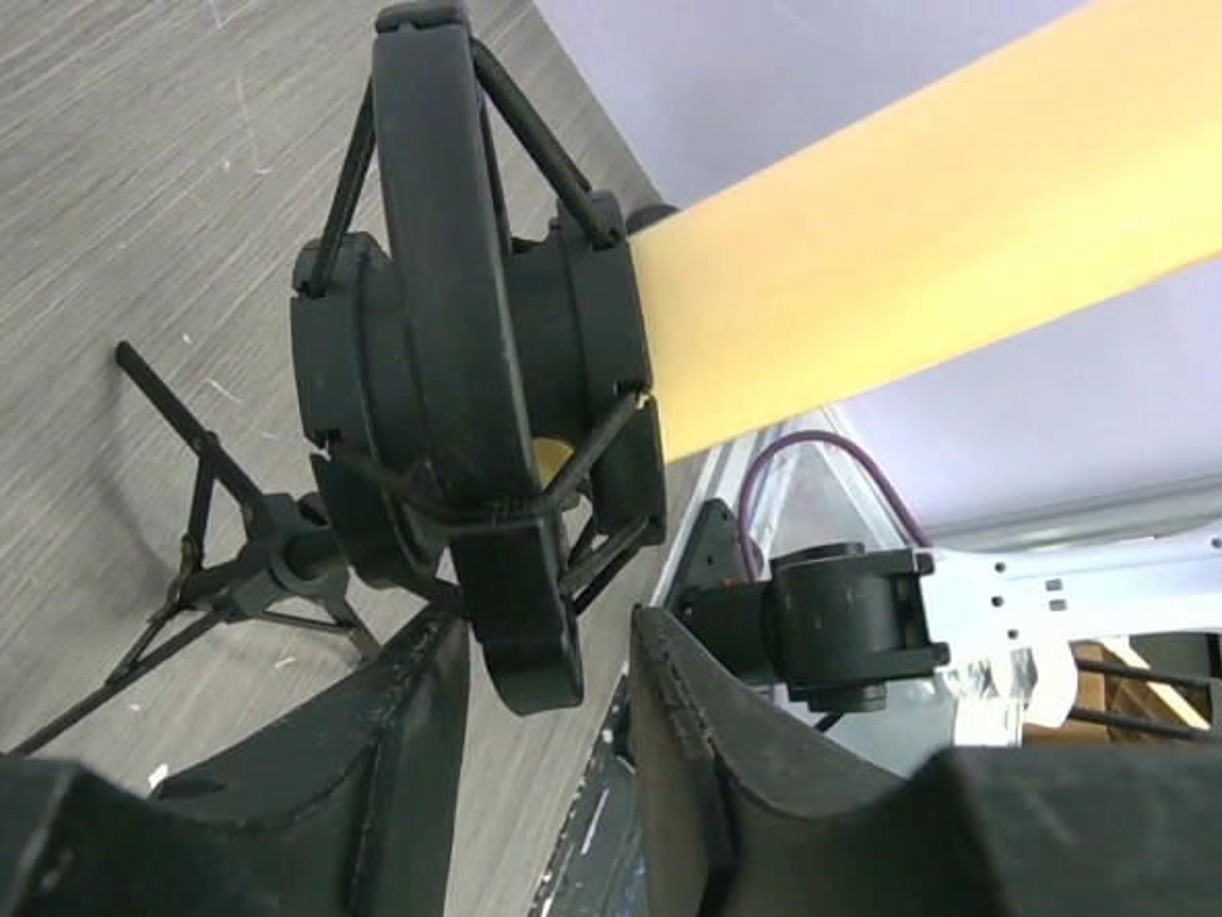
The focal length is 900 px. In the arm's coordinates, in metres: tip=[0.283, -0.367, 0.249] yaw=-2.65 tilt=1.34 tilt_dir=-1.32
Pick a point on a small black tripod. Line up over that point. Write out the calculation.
Small black tripod: pixel (287, 566)
Going straight down, the gripper lands at: (76, 722)
Gap right in the image: about 0.024 m
Gap up in the image: about 0.040 m
Image right, in the arm's axes = (cos(yaw), sin(yaw)) = (cos(-2.65), sin(-2.65)) = (-0.882, -0.472)
Image up, in the arm's axes = (-sin(yaw), cos(yaw)) = (0.472, -0.882)
Move = gap right * image right + gap up * image up = 0.024 * (-0.882, -0.472) + 0.040 * (0.472, -0.882) = (-0.002, -0.047) m
New position = tip + move = (0.283, -0.367) + (-0.002, -0.047) = (0.281, -0.414) m
Length of the move = sqrt((-0.002)^2 + (-0.047)^2) = 0.047 m
Lined up already (within 0.02 m)? 0.047 >= 0.02, so no
